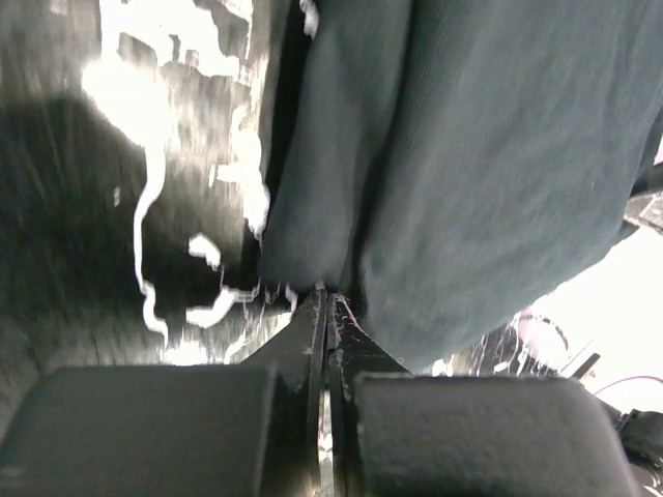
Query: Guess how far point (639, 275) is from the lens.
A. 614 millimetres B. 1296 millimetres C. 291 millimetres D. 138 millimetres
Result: A
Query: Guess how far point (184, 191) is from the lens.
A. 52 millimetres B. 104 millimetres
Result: B
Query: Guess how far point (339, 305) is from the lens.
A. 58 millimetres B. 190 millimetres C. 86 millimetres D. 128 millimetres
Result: D
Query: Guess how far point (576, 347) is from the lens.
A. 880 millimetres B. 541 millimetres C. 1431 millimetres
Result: B
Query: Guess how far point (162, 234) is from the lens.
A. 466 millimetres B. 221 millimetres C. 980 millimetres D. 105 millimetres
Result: D
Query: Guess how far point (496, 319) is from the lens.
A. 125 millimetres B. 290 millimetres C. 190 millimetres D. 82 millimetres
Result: C
